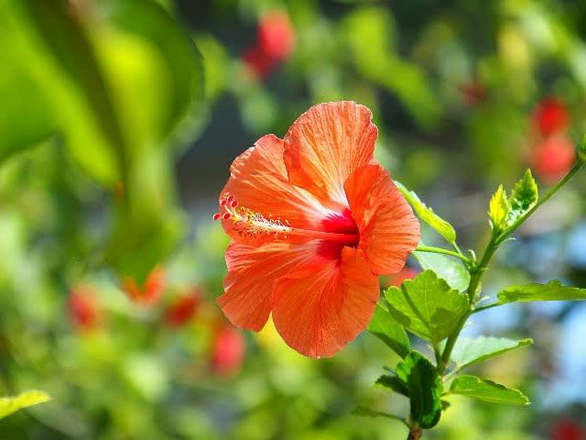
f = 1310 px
<question>How far into the scene is the point at (271,248), counting from the camera? A rough figure will do. Tell me briefly.</question>
<answer>642 millimetres or so.</answer>
<question>Could you work out the distance between the point at (271,248) and the hibiscus petal at (325,304)? A rough figure will do. Tell me briefly.</question>
<answer>Roughly 58 millimetres in a straight line.</answer>
<question>So how far away from us is the small green leaflet at (487,390) in this picture? A rough figure will do. Tell me briefly.</question>
<answer>Roughly 587 millimetres from the viewpoint.</answer>
